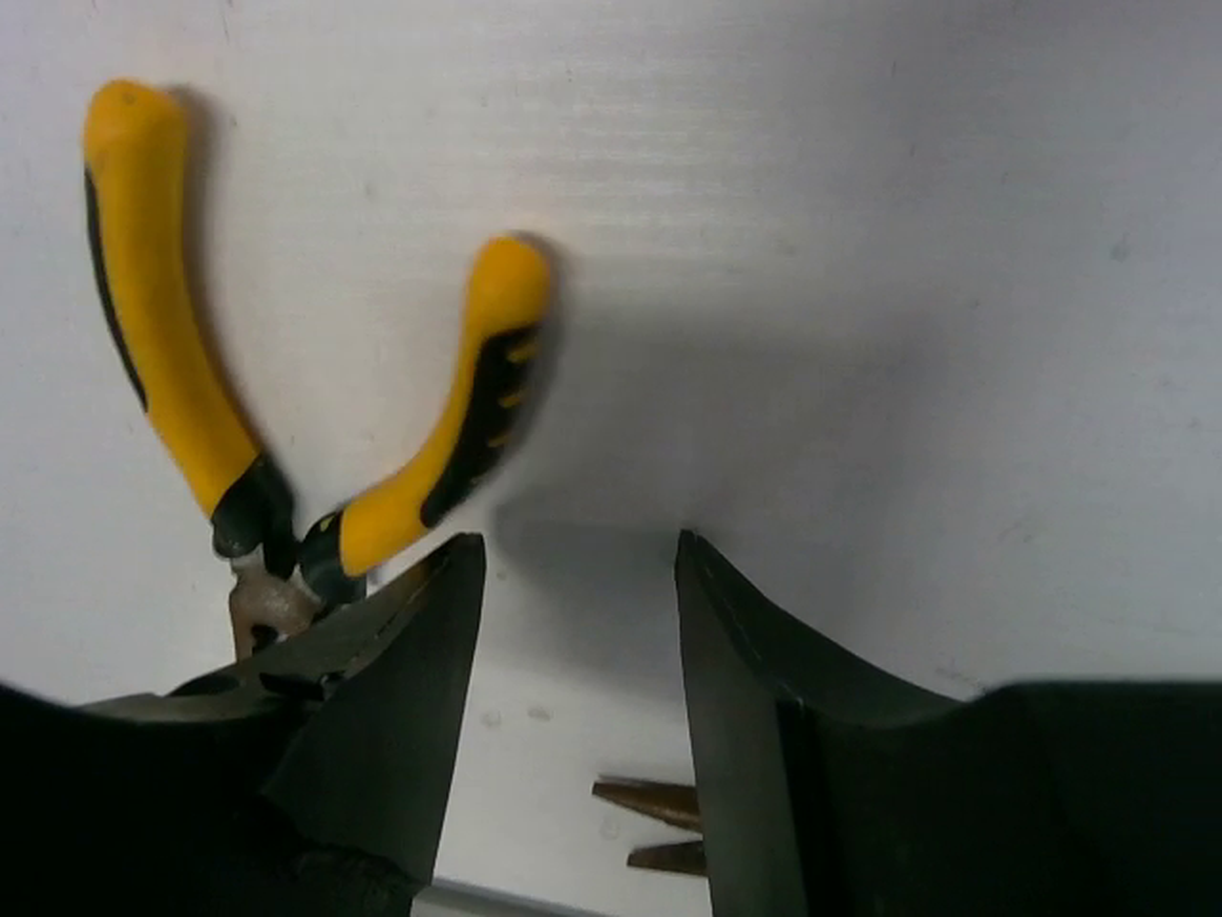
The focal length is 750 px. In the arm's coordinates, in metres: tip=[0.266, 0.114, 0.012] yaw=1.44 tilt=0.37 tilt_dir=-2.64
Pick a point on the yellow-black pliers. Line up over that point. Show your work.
Yellow-black pliers: pixel (195, 405)
Going straight down, the gripper lands at: (584, 542)
Gap right in the picture ≈ -0.071 m
Gap up in the picture ≈ 0.029 m
Picture right, in the arm's axes = (cos(yaw), sin(yaw)) = (cos(1.44), sin(1.44)) = (0.130, 0.991)
Picture up, in the arm's axes = (-sin(yaw), cos(yaw)) = (-0.991, 0.130)
Move = gap right × picture right + gap up × picture up = -0.071 × (0.130, 0.991) + 0.029 × (-0.991, 0.130) = (-0.038, -0.067) m
Goal = tip + move = (0.266, 0.114) + (-0.038, -0.067) = (0.228, 0.047) m
Length of the move = √((-0.038)² + (-0.067)²) = 0.077 m
Lined up to begin with (within 0.02 m)? 0.077 ≥ 0.02, so no
